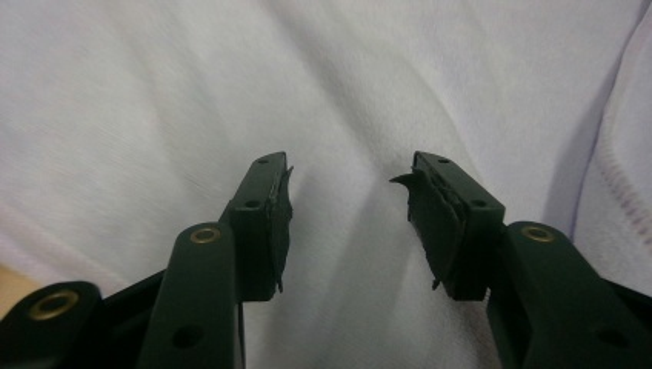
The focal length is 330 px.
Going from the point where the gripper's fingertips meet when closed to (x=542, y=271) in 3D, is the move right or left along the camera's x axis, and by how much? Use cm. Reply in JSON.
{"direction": "right", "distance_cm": 3.1}

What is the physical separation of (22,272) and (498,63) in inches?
8.25

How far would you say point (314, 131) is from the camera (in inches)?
5.46

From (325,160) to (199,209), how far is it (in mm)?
51

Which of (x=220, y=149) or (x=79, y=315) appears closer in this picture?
(x=79, y=315)

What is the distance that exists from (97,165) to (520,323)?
146 mm

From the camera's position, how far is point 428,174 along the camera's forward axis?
0.097m

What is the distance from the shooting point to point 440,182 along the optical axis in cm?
9.1

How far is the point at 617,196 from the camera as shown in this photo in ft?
0.382

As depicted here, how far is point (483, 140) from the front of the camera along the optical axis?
142mm

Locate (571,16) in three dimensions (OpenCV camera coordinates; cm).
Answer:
(12.8, -8.8, 17.3)

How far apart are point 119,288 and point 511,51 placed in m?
0.191

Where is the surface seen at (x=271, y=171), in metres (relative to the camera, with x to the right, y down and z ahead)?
(-0.016, -0.004, 0.096)

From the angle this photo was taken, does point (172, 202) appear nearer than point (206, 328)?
No

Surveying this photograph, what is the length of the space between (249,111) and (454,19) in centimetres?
11.1

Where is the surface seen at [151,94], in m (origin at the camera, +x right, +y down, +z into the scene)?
(-0.074, -0.038, 0.141)

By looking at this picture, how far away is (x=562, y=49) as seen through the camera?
164 mm

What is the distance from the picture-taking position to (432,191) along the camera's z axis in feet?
0.304

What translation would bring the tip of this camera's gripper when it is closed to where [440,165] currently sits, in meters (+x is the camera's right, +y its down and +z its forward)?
(0.024, -0.008, -0.014)

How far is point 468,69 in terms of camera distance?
15.4cm

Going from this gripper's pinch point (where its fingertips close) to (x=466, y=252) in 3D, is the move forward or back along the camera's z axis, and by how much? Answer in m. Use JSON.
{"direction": "back", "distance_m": 0.034}

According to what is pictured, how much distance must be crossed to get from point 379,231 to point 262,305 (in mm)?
47

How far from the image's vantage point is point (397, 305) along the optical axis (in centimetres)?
11.5

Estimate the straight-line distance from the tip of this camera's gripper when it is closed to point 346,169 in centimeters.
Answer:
2.2

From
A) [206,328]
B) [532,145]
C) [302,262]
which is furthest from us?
[532,145]

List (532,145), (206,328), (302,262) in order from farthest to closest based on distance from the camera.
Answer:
(532,145) > (302,262) > (206,328)

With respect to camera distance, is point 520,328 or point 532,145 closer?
point 520,328
